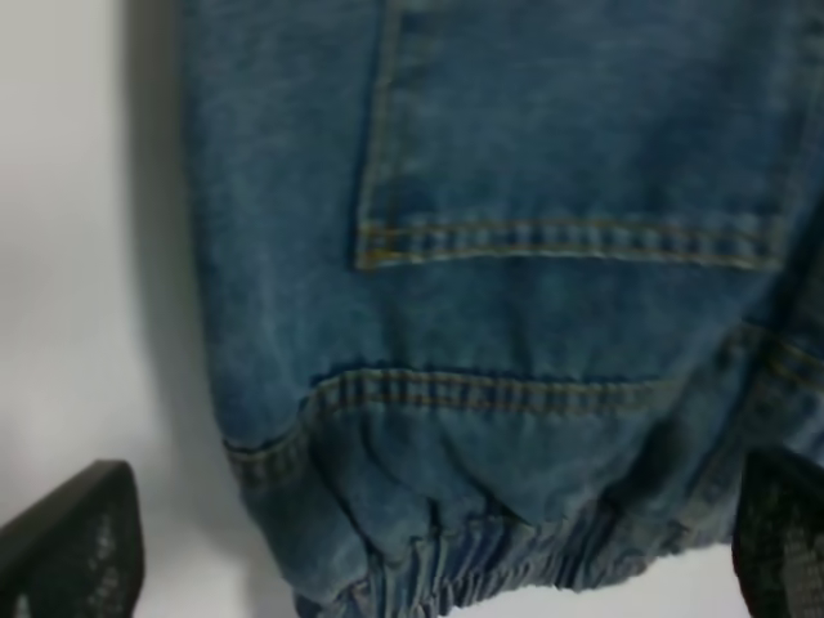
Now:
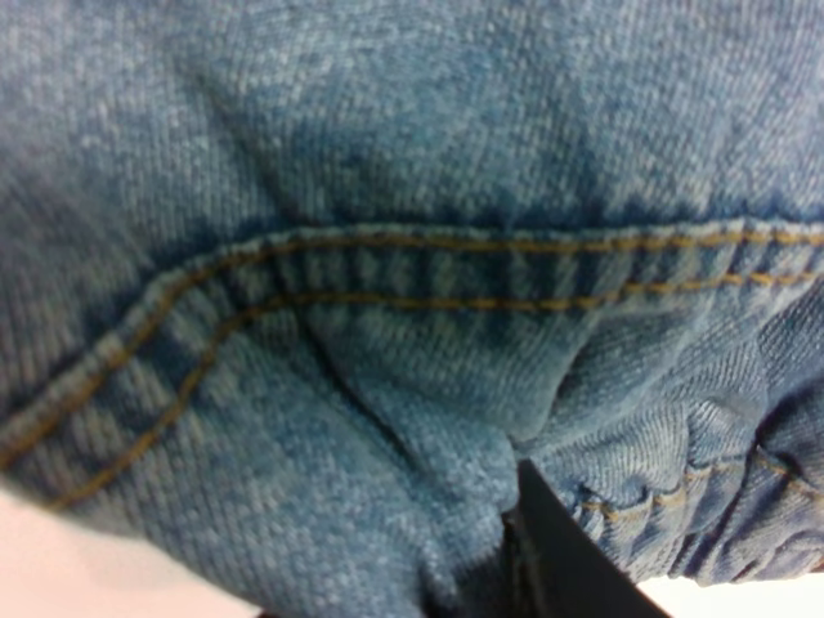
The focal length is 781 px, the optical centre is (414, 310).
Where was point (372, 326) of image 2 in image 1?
[441, 418]
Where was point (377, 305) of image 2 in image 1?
[444, 408]
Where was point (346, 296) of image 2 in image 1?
[431, 403]
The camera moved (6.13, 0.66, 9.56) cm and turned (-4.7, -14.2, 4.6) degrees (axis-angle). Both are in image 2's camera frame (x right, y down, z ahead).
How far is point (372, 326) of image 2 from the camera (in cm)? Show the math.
In image 1: (441, 418)
Lens distortion: small
Corrected for the turn = (441, 418) rotated by (4.7, 14.2, -4.6) degrees = (646, 346)
Disparity in x = 646 - 372 = 274 px
Pixels from centre = 646 - 414 = 232 px
Depth = (focal length * move right - pixels from centre * move ahead) / disparity = (781 * 6.13 - 232 * 9.56) / 274 = (4787.53 - 2217.92) / 274 = 2569.61 / 274 = 9.4 cm
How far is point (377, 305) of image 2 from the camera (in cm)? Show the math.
In image 1: (444, 408)
Lens distortion: small
Corrected for the turn = (444, 408) rotated by (4.7, 14.2, -4.6) degrees = (648, 335)
Disparity in x = 648 - 377 = 271 px
Pixels from centre = 648 - 414 = 234 px
Depth = (focal length * move right - pixels from centre * move ahead) / disparity = (781 * 6.13 - 234 * 9.56) / 271 = (4787.53 - 2237.04) / 271 = 2550.49 / 271 = 9.4 cm
